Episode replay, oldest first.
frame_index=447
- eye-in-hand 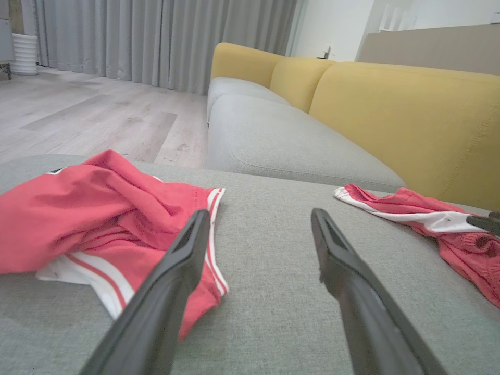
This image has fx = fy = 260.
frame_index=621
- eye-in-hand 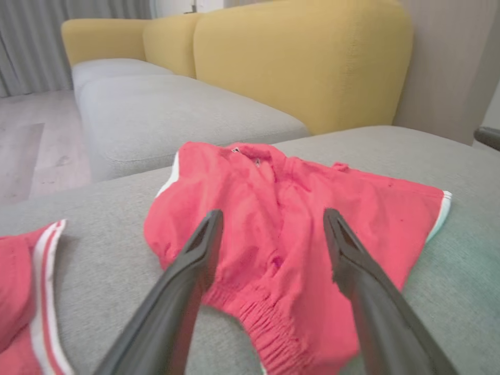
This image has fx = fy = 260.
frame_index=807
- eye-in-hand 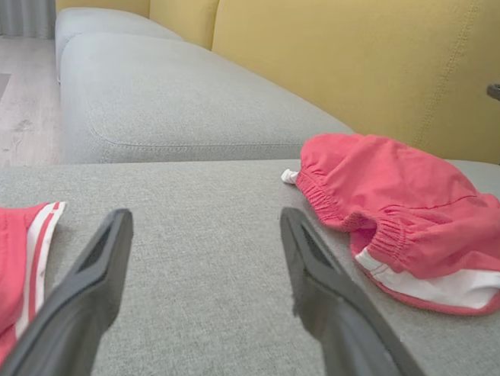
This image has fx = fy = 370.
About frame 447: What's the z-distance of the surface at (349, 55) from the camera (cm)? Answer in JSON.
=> {"value_cm": 183}
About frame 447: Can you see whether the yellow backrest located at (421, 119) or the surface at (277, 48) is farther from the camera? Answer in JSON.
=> {"value": "surface at (277, 48)"}
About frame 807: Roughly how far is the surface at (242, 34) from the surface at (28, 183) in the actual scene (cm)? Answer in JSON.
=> {"value_cm": 119}
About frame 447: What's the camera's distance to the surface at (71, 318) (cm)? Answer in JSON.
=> {"value_cm": 17}
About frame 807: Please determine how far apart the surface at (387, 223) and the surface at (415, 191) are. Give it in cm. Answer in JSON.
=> {"value_cm": 10}
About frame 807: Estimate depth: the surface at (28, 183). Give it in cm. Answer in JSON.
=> {"value_cm": 31}
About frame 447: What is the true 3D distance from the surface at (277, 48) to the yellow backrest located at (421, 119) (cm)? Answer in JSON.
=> {"value_cm": 314}
